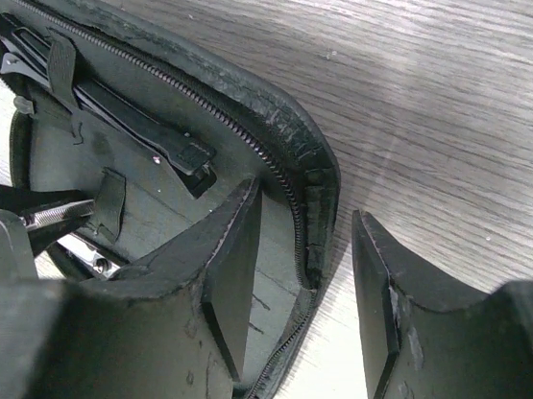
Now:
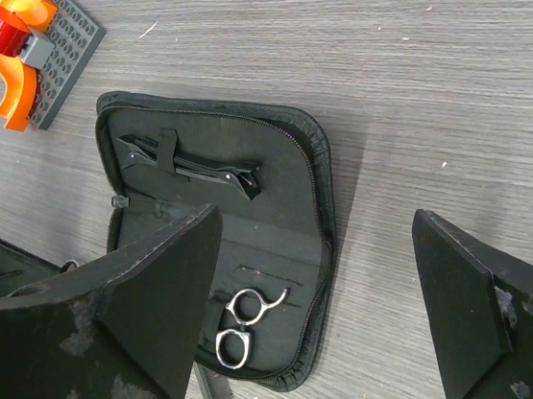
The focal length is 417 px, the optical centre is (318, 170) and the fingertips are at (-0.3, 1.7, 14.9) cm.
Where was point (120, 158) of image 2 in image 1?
out of view
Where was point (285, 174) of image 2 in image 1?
[252, 181]
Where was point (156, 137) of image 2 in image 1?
[45, 35]
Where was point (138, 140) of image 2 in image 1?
[17, 34]
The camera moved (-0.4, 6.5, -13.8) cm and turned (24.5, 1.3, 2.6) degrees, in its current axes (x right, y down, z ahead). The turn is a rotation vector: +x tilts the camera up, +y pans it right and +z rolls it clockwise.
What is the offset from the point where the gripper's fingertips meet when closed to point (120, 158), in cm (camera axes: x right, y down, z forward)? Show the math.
Same point in image 1: out of view, so can't triangulate
Depth ≈ 34.5 cm
Right of the camera = (x - centre x) · depth / focal length = (120 - 318) · 34.5 / 417 = -16.4 cm
Down from the camera = (y - centre y) · depth / focal length = (158 - 170) · 34.5 / 417 = -1.0 cm
From the fingertips = (right, down, depth) - fingertips = (-16.4, -1.0, 34.5) - (-0.3, 1.7, 14.9) = (-16.1, -2.7, 19.6) cm
Between the fingers? no
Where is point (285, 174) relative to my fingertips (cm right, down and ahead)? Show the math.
Same point in image 1: (252, 181)
Lens distortion: small
Corrected for the turn = (252, 181) rotated by (-24.5, -1.3, -2.6) degrees = (239, 378)
Shift in y = 378 - 174 = 204 px
Pixels from centre = 378 - 170 = 208 px
Depth = (focal length · move down - pixels from centre · move ahead) / shift = (417 · 6.5 - 208 · (-13.8)) / 204 = (2710.5 - (-2870.4)) / 204 = 5580.9 / 204 = 27.4 cm
Right of the camera = (x - centre x) · depth / focal length = (285 - 318) · 27.4 / 417 = -2.2 cm
Down from the camera = (y - centre y) · depth / focal length = (174 - 170) · 27.4 / 417 = 0.3 cm
From the fingertips = (right, down, depth) - fingertips = (-2.2, 0.3, 27.4) - (-0.3, 1.7, 14.9) = (-1.9, -1.4, 12.5) cm
Between the fingers? no
